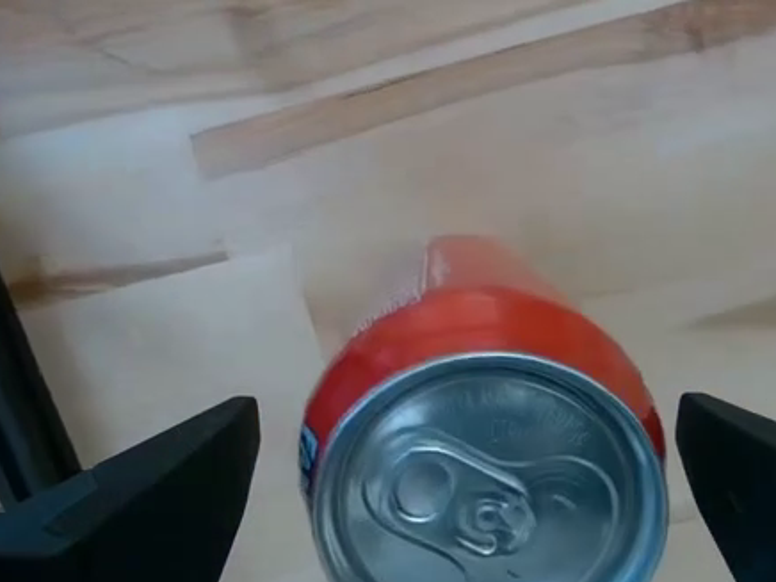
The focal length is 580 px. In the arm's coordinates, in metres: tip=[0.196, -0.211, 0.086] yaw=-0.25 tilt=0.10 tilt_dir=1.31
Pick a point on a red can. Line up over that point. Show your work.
Red can: at (486, 481)
Going straight down, the gripper lands at: (469, 425)
Gap right in the picture ≈ 0.001 m
Gap up in the picture ≈ -0.001 m
Picture right, in the arm's axes = (cos(yaw), sin(yaw)) = (cos(-0.25), sin(-0.25)) = (0.969, -0.247)
Picture up, in the arm's axes = (-sin(yaw), cos(yaw)) = (0.247, 0.969)
Move = gap right * picture right + gap up * picture up = 0.001 * (0.969, -0.247) + (-0.001) * (0.247, 0.969) = (0.001, -0.001) m
Target = tip + move = (0.196, -0.211) + (0.001, -0.001) = (0.197, -0.212) m
Distance to move = sqrt(0.001^2 + (-0.001)^2) = 0.001 m
Lined up before the move (within 0.02 m)? 0.001 < 0.02, so yes
